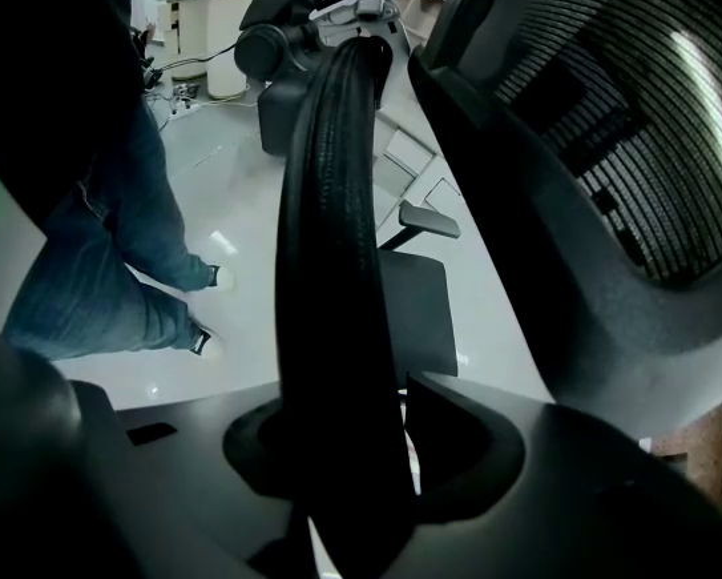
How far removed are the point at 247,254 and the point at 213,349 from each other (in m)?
0.518

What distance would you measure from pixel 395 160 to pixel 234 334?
1.149 m

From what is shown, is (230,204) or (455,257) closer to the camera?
(230,204)

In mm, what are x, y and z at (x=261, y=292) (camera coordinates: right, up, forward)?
(-522, -18, 1000)

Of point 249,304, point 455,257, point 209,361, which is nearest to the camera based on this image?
point 209,361

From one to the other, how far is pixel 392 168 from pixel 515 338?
1763 mm

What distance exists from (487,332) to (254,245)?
1751 mm

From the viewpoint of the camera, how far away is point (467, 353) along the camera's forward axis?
1305 millimetres

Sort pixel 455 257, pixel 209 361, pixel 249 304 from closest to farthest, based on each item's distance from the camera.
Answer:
pixel 209 361, pixel 249 304, pixel 455 257

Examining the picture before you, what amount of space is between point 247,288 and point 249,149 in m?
0.833

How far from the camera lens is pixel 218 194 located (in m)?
1.013

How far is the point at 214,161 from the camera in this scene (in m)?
0.845

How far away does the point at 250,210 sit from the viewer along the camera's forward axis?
3.566 ft

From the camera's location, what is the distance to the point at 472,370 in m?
1.281

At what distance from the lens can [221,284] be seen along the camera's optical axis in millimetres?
935

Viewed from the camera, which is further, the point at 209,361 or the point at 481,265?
the point at 481,265

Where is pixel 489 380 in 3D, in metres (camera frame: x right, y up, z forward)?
(0.980, -0.716, 1.318)

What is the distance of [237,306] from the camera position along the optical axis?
932 mm

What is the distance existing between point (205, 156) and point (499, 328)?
7.763 feet

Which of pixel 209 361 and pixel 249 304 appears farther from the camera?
pixel 249 304

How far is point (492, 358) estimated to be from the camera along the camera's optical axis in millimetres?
1375

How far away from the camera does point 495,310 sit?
1.523 meters

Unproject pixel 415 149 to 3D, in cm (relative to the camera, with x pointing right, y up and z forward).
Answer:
(24.0, 62.8, 76.4)
